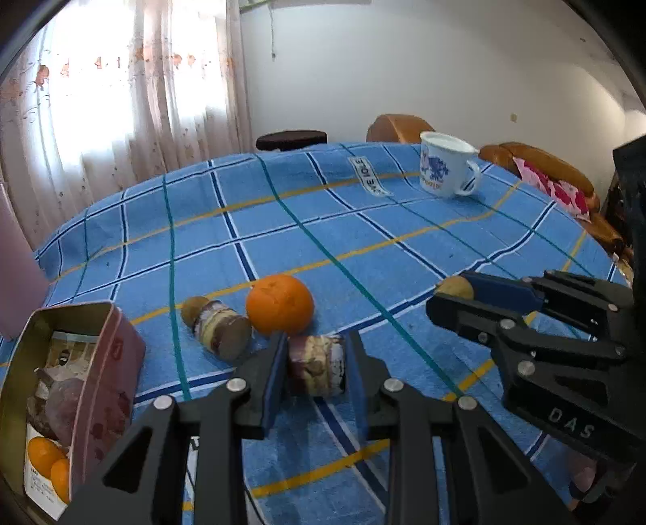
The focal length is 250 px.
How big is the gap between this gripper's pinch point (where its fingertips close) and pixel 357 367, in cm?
4.4

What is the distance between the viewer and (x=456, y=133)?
6.412 feet

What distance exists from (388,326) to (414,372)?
0.041 metres

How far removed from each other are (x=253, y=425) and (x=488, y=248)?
0.986ft

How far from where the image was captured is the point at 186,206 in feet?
1.007

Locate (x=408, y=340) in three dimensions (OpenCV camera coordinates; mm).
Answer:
(67, 46, 165)

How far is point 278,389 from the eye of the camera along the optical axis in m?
0.087

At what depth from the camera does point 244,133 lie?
77.64 inches

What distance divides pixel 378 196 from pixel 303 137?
5.710ft

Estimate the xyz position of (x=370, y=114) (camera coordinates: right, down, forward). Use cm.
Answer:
(52.9, -156.3, 198.0)

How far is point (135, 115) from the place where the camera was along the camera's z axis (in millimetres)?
799

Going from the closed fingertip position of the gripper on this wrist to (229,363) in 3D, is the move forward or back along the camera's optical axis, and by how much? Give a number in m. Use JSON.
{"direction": "forward", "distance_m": 0.023}

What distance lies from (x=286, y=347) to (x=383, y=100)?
100.08 inches

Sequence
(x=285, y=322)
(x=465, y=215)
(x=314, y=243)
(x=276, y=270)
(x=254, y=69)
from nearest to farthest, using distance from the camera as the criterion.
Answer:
(x=285, y=322), (x=276, y=270), (x=314, y=243), (x=465, y=215), (x=254, y=69)

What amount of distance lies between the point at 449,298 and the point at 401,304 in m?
0.081

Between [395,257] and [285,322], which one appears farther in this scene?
[395,257]

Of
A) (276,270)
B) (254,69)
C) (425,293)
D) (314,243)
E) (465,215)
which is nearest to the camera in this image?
(425,293)

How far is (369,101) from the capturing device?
6.215 ft

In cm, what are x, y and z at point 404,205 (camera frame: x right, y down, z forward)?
(12.8, -10.3, 33.1)

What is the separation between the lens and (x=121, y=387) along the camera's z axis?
0.380 ft

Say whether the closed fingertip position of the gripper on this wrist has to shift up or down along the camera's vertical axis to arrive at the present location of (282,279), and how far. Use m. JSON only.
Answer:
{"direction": "up", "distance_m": 0.033}

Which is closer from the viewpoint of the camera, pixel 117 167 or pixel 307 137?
pixel 117 167

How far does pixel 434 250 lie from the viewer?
0.241m

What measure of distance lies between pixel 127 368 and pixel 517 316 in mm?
234

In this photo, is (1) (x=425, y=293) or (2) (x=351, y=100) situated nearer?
(1) (x=425, y=293)

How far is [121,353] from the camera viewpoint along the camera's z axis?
127 millimetres

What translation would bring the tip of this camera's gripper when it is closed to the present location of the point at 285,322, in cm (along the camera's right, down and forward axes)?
(-1.9, -0.6, 2.2)
